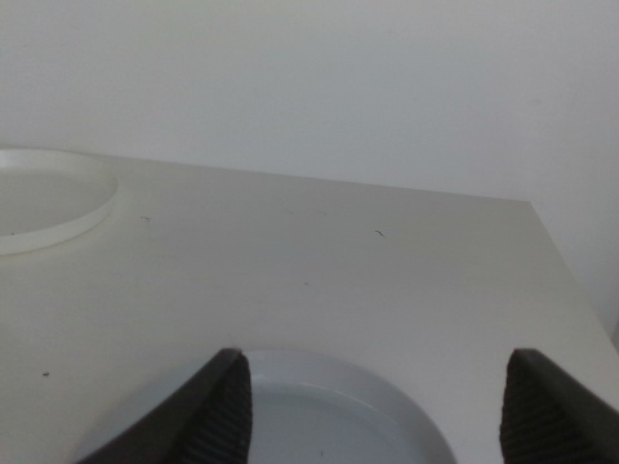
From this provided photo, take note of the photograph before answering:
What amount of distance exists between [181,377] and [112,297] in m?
0.122

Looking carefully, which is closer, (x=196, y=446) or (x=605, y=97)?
(x=196, y=446)

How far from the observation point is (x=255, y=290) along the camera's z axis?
17.71 inches

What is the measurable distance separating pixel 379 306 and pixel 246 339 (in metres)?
0.108

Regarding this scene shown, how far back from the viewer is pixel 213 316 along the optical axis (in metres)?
0.416

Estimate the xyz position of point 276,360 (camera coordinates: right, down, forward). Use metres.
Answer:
(-0.019, 0.077, 0.351)

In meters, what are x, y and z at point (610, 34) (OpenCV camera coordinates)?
(0.295, -0.194, 0.556)

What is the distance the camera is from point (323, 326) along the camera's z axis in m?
0.415

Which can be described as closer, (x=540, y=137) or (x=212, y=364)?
(x=212, y=364)

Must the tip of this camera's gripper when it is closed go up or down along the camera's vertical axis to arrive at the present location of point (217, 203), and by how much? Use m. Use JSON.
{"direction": "up", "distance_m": 0.059}

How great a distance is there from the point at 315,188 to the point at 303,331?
245 millimetres

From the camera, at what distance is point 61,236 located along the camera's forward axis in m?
0.484

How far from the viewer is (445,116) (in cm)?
60.7

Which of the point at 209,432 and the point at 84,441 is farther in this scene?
the point at 84,441

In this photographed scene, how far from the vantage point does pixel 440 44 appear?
1.876ft

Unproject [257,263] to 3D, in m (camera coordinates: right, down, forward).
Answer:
(-0.043, 0.026, 0.484)

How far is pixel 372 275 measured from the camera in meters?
0.482

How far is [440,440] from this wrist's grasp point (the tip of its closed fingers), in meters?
0.206

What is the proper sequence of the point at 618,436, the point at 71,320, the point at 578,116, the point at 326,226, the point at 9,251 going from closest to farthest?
1. the point at 618,436
2. the point at 71,320
3. the point at 9,251
4. the point at 326,226
5. the point at 578,116

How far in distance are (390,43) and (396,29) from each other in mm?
15

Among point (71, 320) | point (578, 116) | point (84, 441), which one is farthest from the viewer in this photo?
point (578, 116)

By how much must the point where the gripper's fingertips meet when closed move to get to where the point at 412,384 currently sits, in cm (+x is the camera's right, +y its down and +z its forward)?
(5.0, 6.6, 25.1)

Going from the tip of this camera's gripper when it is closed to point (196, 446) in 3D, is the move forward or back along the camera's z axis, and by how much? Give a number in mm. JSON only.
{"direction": "back", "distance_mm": 35}

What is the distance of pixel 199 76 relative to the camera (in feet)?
1.991

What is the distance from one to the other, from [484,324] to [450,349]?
0.047 meters

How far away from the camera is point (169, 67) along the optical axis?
605 millimetres

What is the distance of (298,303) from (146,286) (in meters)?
0.113
